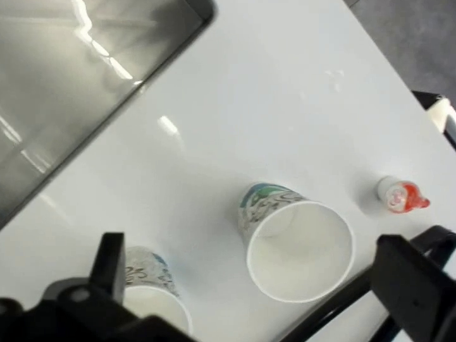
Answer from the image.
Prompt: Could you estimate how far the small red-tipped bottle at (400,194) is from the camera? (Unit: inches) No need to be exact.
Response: 18 in.

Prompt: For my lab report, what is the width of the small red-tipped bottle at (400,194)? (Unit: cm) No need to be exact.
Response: 3 cm.

